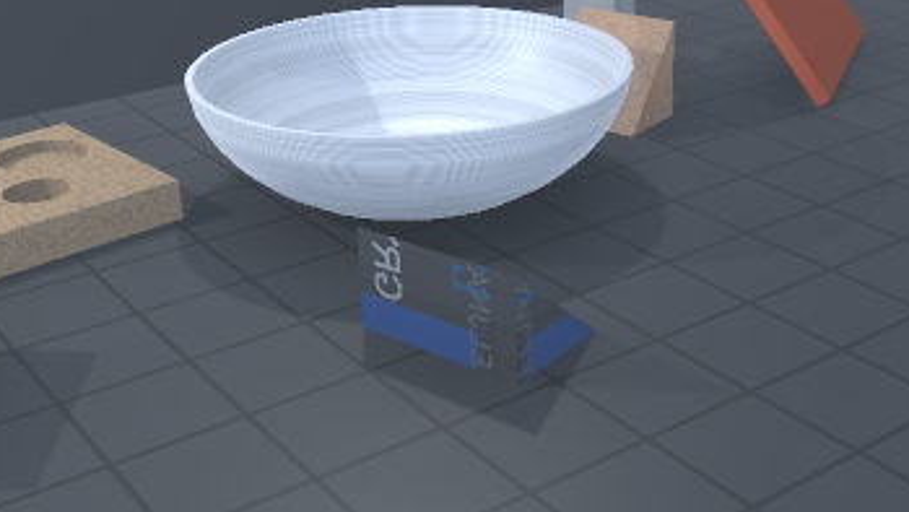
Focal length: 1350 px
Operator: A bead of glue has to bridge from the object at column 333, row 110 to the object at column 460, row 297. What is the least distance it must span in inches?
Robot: 1.2 inches
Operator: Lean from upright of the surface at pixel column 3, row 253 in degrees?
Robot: 0°
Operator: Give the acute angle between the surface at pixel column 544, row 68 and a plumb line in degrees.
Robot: 32°
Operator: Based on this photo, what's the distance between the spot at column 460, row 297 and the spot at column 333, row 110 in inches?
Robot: 8.8 inches
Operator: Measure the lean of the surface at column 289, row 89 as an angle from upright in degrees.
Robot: 38°
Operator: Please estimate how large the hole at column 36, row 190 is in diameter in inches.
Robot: 1.0 inches
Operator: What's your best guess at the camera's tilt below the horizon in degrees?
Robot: 25°
